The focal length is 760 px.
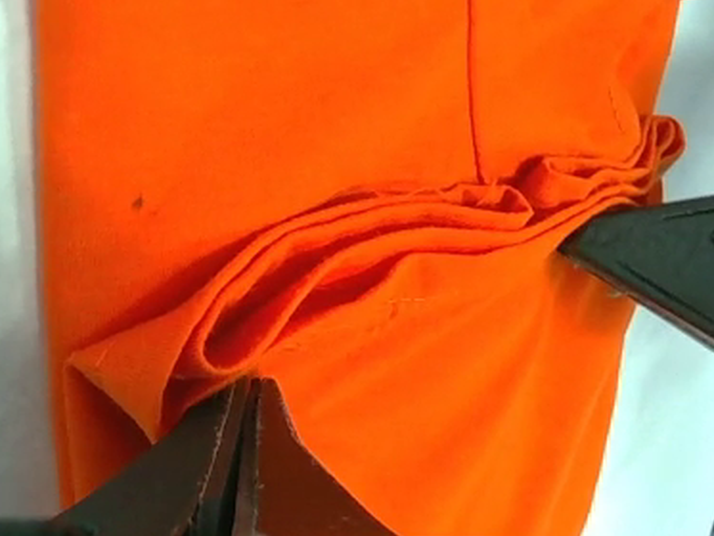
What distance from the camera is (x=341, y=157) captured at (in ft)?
0.503

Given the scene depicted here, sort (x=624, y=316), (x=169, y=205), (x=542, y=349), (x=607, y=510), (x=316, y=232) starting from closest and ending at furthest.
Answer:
(x=169, y=205)
(x=316, y=232)
(x=542, y=349)
(x=624, y=316)
(x=607, y=510)

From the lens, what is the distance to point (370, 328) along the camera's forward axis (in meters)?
0.169

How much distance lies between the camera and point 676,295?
0.221 m

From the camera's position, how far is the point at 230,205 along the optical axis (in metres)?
0.134

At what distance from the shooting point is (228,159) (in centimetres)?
13.2

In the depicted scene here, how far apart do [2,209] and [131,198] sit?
21 millimetres

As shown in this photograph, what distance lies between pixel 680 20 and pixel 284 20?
0.653 ft

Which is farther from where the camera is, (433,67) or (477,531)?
(477,531)

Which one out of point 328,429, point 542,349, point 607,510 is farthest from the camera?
point 607,510

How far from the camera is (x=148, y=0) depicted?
113 mm

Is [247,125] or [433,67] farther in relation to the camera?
[433,67]

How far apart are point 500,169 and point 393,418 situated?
0.224 feet

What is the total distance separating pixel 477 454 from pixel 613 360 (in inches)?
3.18

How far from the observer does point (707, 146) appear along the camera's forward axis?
0.347 metres

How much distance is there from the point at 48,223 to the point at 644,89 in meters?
0.200

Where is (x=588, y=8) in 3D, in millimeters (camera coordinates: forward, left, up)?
(203, -58, 66)

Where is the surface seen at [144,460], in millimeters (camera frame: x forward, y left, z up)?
(93, 27, -25)

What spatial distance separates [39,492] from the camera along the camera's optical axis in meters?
0.123

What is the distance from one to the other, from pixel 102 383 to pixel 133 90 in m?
0.046

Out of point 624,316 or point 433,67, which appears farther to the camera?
point 624,316

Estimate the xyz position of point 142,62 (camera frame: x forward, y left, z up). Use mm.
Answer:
(115, 33, 32)

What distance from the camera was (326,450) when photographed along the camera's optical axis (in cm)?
17.3
